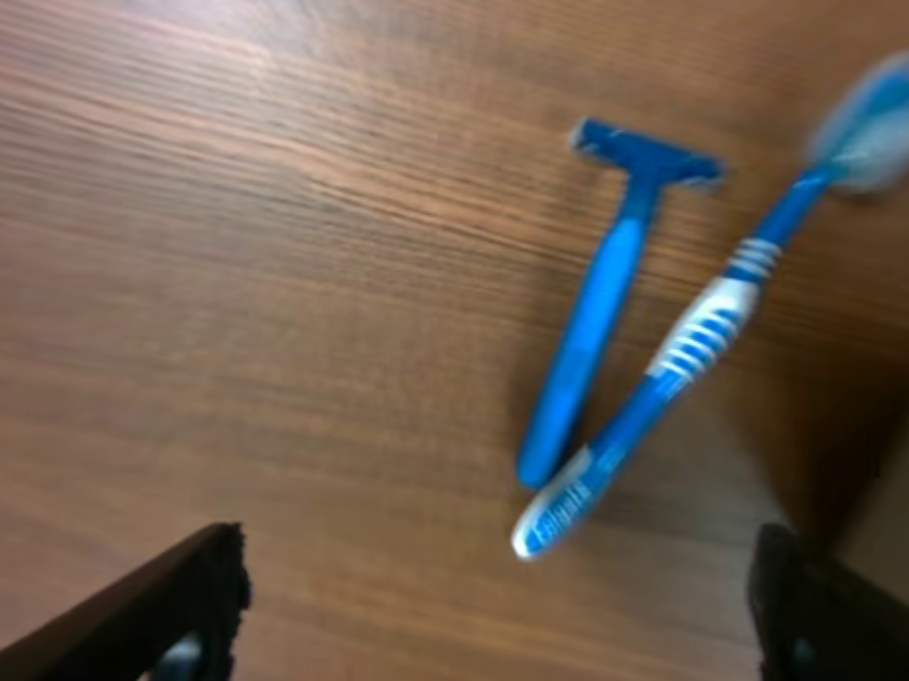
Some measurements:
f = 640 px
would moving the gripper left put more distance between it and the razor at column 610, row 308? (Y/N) Y.
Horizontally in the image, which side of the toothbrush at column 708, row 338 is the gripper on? left
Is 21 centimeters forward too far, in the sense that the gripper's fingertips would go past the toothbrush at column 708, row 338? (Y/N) Y.
